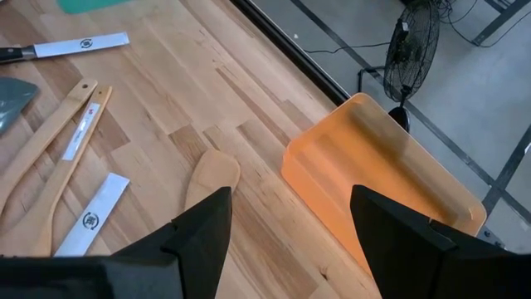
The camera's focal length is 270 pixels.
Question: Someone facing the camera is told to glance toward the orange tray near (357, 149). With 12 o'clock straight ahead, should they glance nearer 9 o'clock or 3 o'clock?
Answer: 9 o'clock

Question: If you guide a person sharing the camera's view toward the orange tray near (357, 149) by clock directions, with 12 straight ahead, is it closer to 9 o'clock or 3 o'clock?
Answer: 3 o'clock

